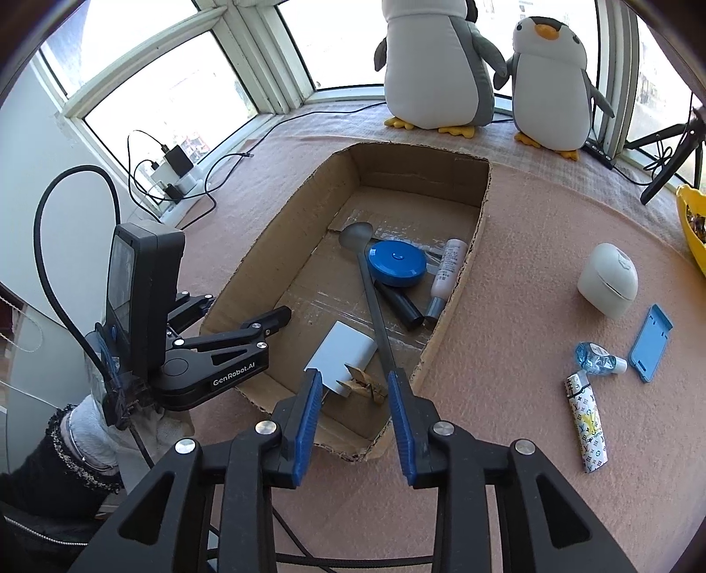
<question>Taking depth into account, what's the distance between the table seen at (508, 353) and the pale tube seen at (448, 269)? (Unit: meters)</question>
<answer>0.08</answer>
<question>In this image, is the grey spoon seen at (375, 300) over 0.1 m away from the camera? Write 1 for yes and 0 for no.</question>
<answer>1</answer>
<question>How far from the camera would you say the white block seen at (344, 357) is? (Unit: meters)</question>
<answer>0.19</answer>
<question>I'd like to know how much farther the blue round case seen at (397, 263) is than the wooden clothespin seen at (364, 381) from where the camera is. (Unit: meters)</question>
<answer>0.03</answer>
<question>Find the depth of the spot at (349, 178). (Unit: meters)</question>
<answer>0.30</answer>
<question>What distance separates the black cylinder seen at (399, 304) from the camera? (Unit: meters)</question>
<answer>0.21</answer>
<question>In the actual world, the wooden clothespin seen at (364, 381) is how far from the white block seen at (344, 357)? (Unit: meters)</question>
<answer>0.02</answer>
